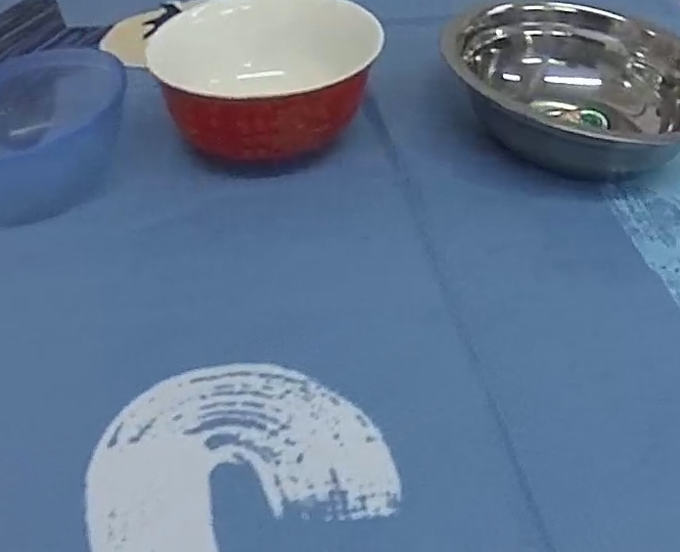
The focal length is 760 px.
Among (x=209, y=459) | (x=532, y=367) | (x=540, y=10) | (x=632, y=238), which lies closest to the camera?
(x=209, y=459)

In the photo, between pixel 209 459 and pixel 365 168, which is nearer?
pixel 209 459

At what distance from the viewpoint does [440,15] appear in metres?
0.488

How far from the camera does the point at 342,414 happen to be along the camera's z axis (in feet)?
0.850

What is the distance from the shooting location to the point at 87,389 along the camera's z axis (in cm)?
26.9

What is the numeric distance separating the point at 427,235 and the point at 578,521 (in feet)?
0.468

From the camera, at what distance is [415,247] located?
1.051 feet

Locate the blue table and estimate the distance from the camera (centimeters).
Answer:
[539, 370], 27.2 centimeters

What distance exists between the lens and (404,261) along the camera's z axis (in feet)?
1.028

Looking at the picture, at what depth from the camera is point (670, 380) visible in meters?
0.269

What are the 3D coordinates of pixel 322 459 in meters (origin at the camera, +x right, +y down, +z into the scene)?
(-0.006, 0.060, 0.246)

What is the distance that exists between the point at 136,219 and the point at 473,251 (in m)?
0.150

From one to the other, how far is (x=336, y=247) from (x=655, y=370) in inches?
5.45

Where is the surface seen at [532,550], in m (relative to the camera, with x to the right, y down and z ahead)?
(0.059, 0.085, 0.221)

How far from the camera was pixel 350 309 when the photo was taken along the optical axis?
29.5 centimetres

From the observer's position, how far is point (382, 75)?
0.426m

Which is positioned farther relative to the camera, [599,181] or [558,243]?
[599,181]

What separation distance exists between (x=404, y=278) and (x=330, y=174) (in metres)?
0.076
